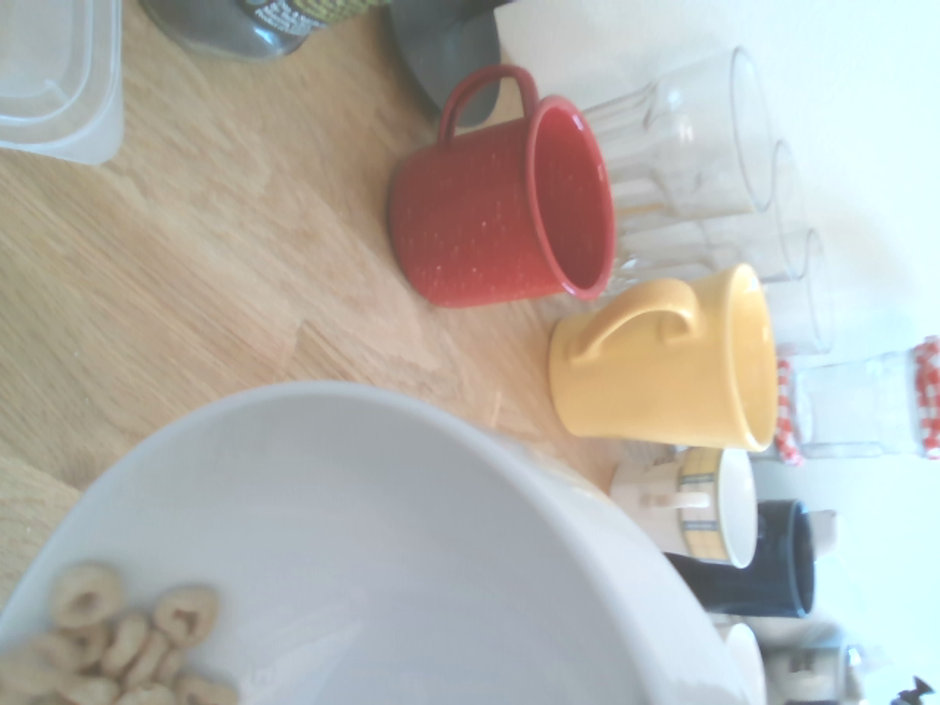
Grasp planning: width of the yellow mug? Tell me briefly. Width-wise, the yellow mug comes in at 13.4 cm.
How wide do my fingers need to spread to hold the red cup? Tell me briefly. From the image, the width of the red cup is estimated at 10.2 cm.
